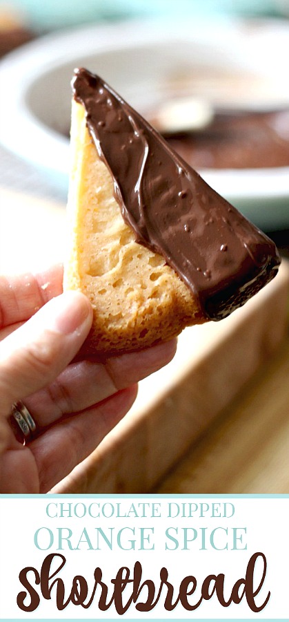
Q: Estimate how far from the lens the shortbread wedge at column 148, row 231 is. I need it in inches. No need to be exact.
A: Approx. 14 in.
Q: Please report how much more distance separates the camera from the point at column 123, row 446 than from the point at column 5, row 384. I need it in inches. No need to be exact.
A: Approx. 3 in.
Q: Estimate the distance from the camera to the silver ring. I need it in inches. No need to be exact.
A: Approx. 16 in.
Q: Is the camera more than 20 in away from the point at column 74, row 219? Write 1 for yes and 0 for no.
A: 0
